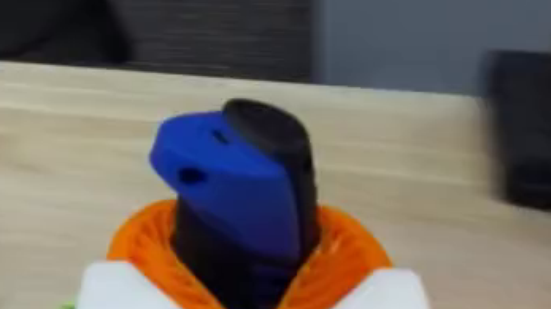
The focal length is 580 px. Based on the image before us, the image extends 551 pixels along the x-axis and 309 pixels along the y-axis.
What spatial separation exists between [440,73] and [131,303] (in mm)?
1603

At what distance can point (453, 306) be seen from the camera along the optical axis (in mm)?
497

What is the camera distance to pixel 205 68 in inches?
89.64

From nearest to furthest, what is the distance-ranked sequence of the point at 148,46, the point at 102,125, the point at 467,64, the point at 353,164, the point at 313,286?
the point at 313,286 < the point at 353,164 < the point at 102,125 < the point at 467,64 < the point at 148,46

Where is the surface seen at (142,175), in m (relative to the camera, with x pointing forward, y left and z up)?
(0.616, 0.143, -0.022)

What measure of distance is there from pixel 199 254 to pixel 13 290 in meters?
0.436

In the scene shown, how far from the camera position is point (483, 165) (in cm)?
60.7

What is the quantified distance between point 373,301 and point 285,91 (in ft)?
1.909

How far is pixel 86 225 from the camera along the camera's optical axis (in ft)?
1.871

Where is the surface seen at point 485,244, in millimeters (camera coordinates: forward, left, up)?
(540, -190, -83)

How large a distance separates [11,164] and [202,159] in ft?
1.822

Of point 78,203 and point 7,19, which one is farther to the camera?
point 7,19

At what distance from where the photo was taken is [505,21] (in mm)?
1492

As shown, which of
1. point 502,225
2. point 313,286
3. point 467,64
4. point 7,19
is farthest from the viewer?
point 467,64

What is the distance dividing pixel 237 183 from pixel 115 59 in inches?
55.41

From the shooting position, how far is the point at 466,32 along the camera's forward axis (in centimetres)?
153.9

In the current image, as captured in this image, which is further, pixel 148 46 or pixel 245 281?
pixel 148 46

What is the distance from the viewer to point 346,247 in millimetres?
149

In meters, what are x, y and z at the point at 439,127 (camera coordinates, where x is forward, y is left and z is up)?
(0.648, -0.178, 0.029)

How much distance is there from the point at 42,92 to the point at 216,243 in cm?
63.6

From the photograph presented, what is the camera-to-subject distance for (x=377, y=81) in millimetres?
1718

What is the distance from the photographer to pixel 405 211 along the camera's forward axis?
57.0cm

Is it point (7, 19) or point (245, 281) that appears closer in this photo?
point (245, 281)
